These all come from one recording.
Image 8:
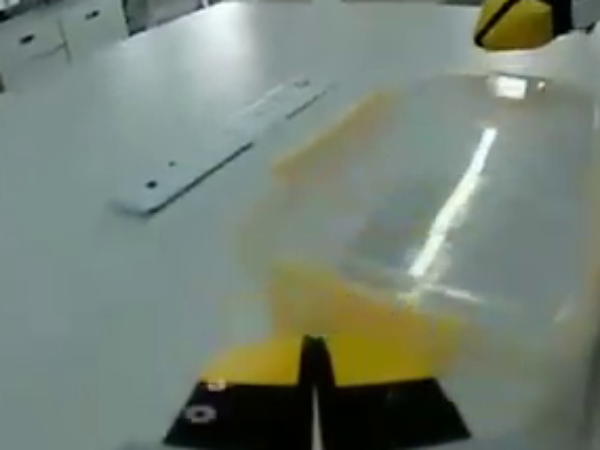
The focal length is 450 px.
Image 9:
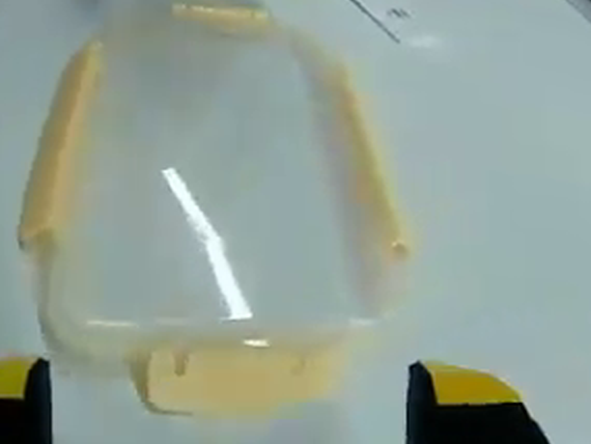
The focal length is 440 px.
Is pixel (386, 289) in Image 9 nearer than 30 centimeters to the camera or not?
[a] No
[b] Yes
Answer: b
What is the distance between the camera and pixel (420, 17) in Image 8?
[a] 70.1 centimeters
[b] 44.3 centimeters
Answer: a
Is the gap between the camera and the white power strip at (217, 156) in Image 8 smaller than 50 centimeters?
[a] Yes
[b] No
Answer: a
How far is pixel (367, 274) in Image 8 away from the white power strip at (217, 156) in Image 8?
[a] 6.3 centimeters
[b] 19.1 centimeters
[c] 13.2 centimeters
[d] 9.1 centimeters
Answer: b
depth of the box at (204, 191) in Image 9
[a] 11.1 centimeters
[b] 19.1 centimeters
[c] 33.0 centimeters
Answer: b
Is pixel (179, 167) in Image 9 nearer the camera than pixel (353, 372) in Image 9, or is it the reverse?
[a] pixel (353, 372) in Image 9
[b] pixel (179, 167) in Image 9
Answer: a
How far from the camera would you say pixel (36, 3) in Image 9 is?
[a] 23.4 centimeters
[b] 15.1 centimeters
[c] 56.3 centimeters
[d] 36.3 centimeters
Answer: a
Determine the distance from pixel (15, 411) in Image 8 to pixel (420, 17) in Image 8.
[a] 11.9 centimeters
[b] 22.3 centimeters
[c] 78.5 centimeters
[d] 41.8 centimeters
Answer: c
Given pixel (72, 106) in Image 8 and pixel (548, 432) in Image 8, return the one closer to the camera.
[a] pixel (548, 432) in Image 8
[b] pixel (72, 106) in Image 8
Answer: a
